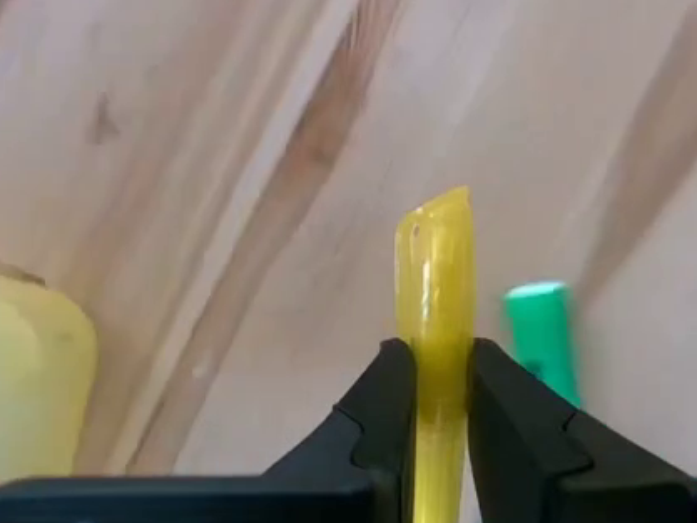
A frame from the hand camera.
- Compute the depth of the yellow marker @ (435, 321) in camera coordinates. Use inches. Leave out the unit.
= 4.0
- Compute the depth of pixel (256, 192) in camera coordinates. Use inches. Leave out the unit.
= 6.5
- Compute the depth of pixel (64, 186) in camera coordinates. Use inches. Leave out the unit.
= 6.5
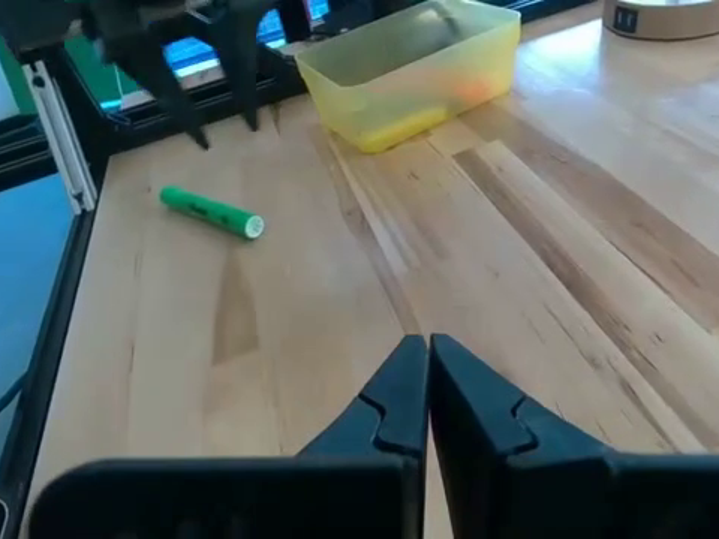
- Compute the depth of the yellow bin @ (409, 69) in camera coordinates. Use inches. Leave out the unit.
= 15.5
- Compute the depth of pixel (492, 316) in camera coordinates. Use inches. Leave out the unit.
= 10.9
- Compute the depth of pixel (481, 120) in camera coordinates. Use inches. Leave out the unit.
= 17.1
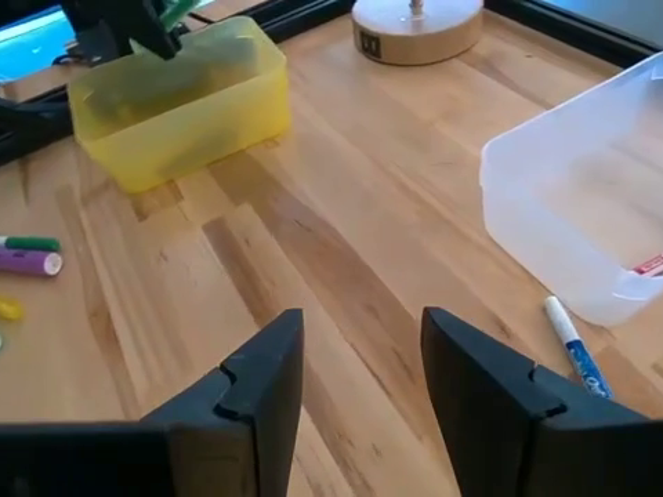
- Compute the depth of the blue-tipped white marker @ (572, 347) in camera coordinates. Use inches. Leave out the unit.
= 10.1
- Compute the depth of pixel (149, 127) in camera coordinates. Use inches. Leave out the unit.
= 14.2
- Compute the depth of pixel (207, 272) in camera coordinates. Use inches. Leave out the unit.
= 13.3
